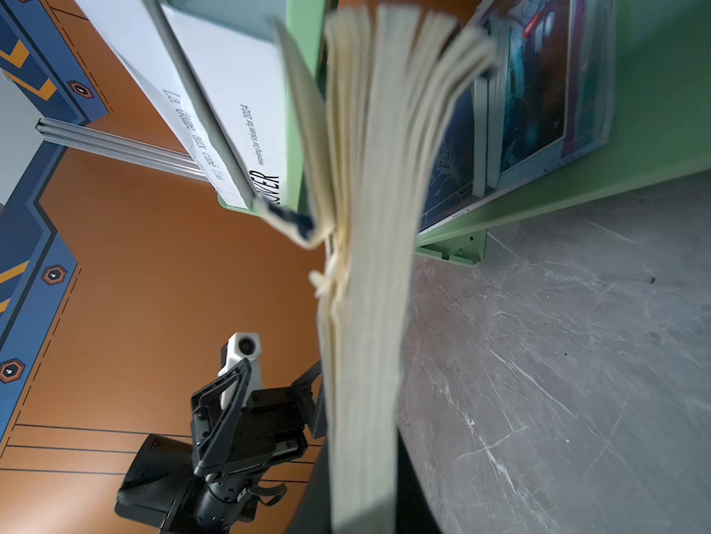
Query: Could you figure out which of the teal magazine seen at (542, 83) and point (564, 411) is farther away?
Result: point (564, 411)
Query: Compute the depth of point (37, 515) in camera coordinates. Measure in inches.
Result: approximately 23.9 in
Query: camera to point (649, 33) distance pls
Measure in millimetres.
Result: approximately 129 mm
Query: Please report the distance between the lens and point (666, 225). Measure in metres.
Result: approximately 0.217 m
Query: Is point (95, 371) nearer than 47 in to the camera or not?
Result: yes
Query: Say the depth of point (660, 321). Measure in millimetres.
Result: approximately 212 mm
